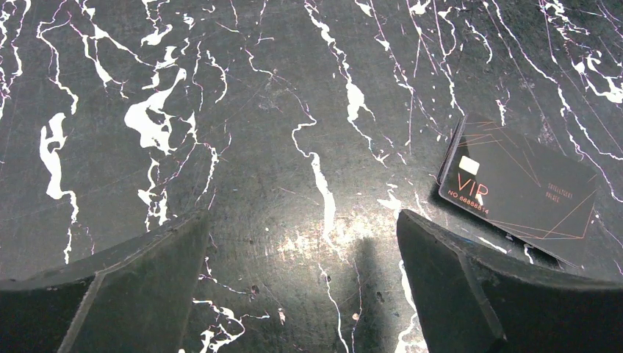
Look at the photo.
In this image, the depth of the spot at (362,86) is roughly 208 millimeters.
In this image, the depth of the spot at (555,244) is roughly 175 millimeters.
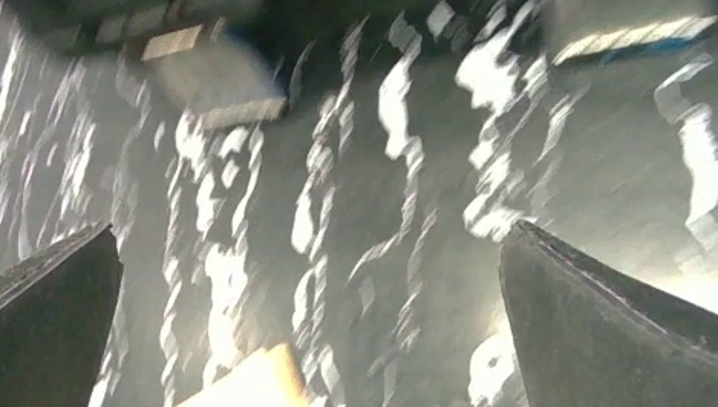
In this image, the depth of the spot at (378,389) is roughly 332 millimeters.
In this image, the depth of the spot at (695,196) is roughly 295 millimeters.
